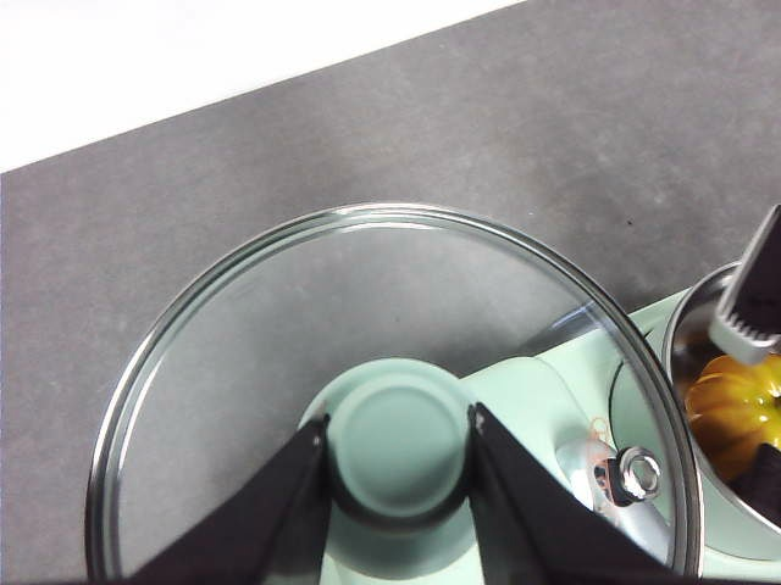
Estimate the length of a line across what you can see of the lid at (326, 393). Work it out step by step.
Actual size ≈ 14.9 cm
Endpoints: (115, 393), (670, 393)
Apparent size = 670 − 115 = 555 px
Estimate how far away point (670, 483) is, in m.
0.14
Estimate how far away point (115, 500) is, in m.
0.14
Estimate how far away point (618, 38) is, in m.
0.59
